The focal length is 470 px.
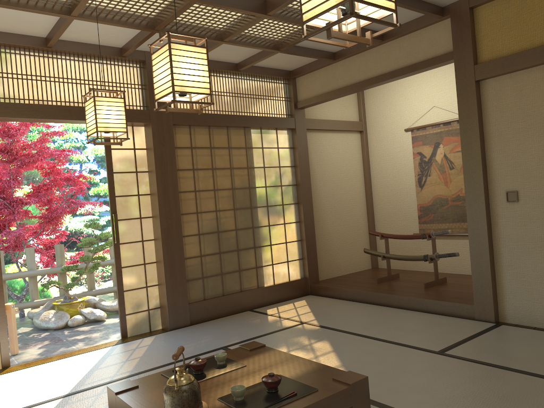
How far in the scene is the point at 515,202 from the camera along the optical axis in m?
4.18

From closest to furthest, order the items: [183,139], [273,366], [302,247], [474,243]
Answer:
1. [273,366]
2. [474,243]
3. [183,139]
4. [302,247]

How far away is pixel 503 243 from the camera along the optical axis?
169 inches

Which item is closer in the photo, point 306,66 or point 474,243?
point 474,243

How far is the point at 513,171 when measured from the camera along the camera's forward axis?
4.16 meters

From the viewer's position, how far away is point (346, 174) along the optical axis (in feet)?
22.7

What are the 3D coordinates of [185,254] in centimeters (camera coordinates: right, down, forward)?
(-97, 57, 529)

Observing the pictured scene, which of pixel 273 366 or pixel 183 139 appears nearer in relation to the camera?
pixel 273 366

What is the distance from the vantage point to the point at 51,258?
776 cm

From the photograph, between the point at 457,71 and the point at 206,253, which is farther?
the point at 206,253

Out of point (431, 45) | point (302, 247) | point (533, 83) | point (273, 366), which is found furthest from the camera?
point (302, 247)

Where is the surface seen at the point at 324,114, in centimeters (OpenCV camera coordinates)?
(75, -128, 672)

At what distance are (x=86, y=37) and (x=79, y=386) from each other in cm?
313

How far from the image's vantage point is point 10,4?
3.52 metres

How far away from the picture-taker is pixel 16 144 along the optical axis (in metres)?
6.50

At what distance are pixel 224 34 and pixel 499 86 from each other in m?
2.60

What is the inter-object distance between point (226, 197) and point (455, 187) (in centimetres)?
294

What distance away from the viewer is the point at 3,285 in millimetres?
6525

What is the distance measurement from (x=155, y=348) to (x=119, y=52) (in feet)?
9.78

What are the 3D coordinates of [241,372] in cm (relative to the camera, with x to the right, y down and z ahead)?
(-17, 95, 264)

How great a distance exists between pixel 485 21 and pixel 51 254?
686 centimetres

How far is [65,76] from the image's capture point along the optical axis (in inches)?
181

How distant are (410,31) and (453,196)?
2.30 m
